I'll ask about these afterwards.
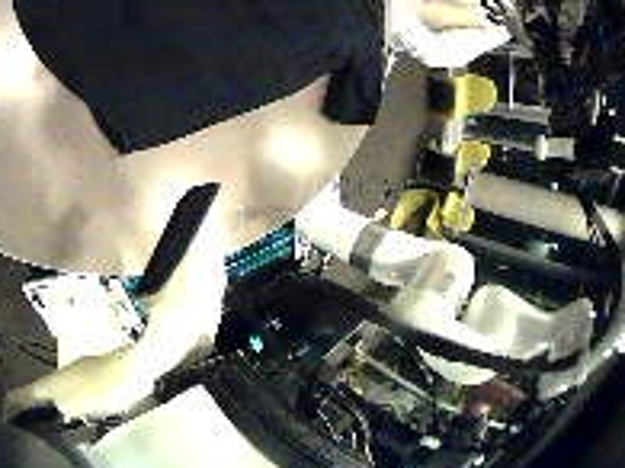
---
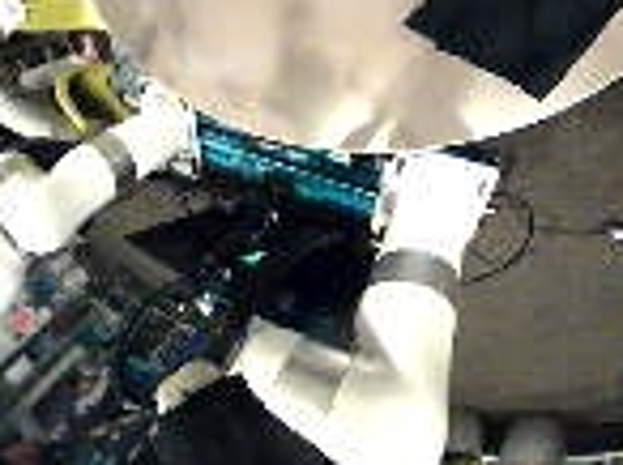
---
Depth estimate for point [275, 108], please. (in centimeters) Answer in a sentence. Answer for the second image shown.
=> It's 35.1 cm away.
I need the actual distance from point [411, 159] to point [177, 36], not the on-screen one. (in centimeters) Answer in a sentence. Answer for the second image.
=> The distance is about 34.2 cm.
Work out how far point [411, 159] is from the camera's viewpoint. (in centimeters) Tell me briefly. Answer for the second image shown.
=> Looks like 38.0 cm.
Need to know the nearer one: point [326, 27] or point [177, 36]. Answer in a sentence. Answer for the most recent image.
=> Point [326, 27] is the nearer one.
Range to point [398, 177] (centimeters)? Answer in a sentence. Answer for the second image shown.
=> Its depth is about 40.9 cm.
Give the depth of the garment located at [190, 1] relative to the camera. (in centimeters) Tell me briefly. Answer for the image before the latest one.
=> Depth: 13.3 cm.
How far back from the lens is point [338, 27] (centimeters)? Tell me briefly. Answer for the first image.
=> Somewhere near 27.4 cm.
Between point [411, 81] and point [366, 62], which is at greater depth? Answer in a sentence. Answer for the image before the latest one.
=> Point [411, 81] is the farther one.
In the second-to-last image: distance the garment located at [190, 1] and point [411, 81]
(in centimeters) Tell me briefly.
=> Just about 256.7 cm.
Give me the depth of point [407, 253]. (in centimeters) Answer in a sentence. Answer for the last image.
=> Its depth is about 32.3 cm.
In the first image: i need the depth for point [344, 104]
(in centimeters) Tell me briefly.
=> Looks like 34.2 cm.
